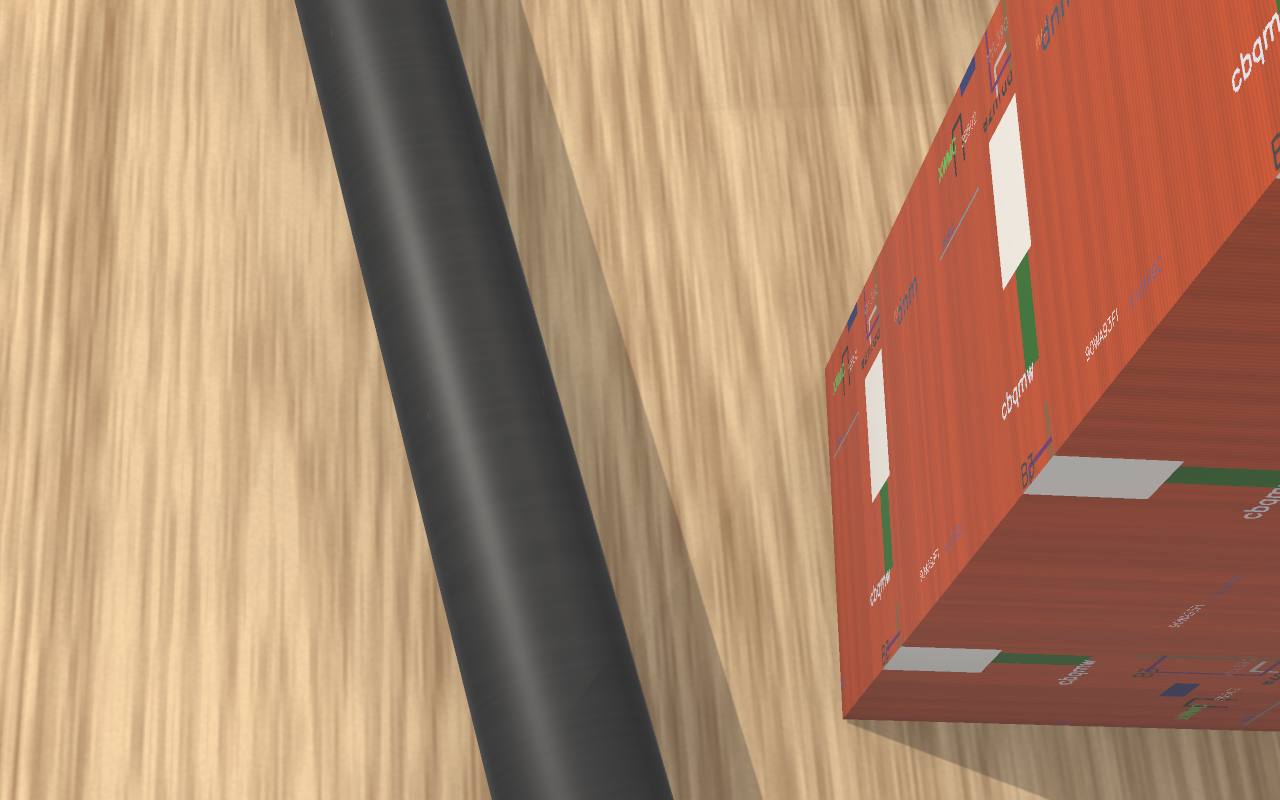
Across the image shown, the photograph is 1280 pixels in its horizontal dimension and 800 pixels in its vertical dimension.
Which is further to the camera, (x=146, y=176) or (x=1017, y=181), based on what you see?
(x=146, y=176)

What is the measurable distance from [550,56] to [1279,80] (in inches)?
7.95

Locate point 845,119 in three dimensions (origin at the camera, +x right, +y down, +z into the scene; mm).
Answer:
(37, -50, 337)

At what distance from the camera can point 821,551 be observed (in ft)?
0.989

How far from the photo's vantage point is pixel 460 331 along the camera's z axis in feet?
0.925

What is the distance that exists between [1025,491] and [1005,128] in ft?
0.143

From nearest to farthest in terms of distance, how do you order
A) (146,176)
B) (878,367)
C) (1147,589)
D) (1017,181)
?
(1017,181)
(1147,589)
(878,367)
(146,176)

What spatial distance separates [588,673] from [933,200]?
0.080 metres

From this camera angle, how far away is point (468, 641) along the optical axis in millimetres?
268

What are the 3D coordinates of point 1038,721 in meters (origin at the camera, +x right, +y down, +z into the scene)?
(0.061, 0.049, 0.291)

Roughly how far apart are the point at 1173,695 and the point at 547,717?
0.093 m

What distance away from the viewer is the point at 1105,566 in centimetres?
22.8

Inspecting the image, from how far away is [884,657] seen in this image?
10.43 inches

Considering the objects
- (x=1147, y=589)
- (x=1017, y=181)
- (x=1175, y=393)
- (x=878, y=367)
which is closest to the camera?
(x=1175, y=393)

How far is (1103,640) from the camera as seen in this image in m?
0.254

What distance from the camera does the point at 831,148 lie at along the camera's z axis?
0.334 metres

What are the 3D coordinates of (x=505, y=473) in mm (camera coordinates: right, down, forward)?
(-19, 11, 273)

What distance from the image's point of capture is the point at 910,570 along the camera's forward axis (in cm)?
25.3

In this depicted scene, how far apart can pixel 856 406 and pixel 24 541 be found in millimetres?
128

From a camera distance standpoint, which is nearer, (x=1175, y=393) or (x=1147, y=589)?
(x=1175, y=393)

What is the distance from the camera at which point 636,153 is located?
0.329 m

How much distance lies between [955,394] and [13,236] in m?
0.161

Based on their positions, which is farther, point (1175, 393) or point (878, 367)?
point (878, 367)
